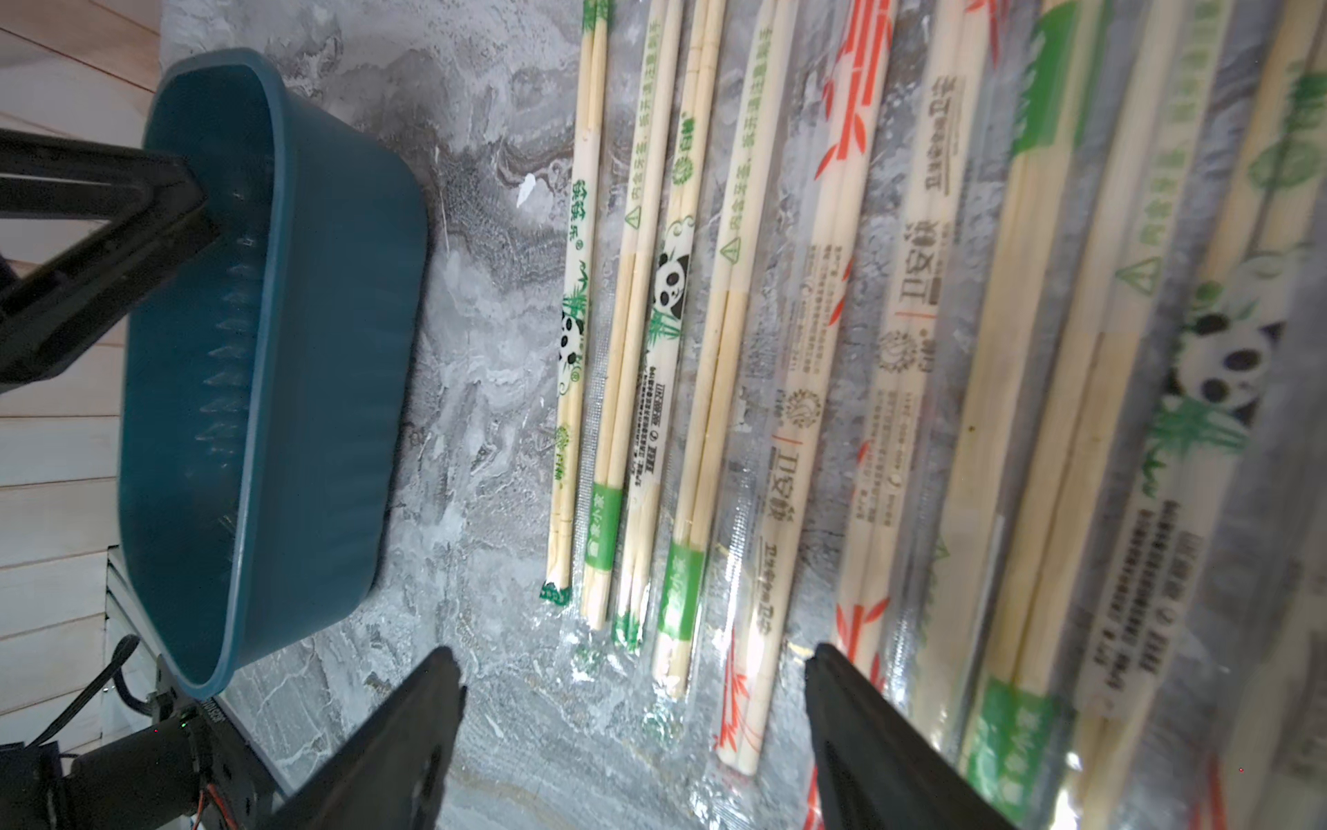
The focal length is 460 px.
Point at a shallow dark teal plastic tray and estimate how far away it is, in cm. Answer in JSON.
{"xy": [269, 341], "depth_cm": 15.7}
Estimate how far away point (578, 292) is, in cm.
16.4
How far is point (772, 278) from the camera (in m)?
0.132
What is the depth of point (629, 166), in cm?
16.0
